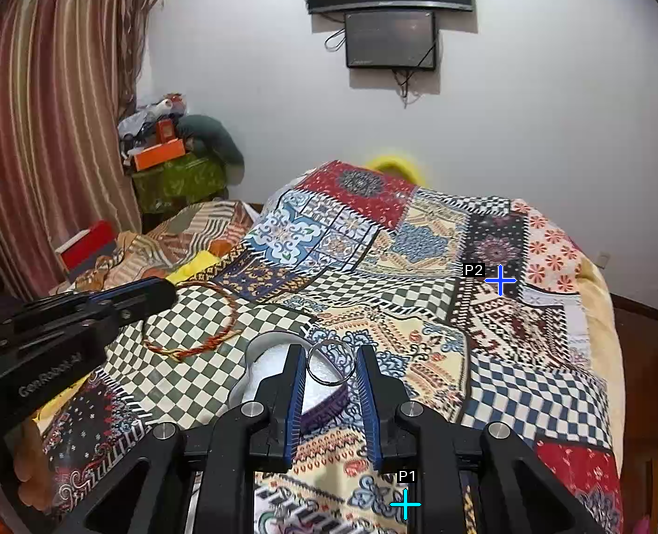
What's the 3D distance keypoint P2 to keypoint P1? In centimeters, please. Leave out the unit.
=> 44.1
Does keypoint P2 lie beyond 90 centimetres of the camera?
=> No.
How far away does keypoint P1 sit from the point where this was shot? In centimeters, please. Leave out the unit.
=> 14.5
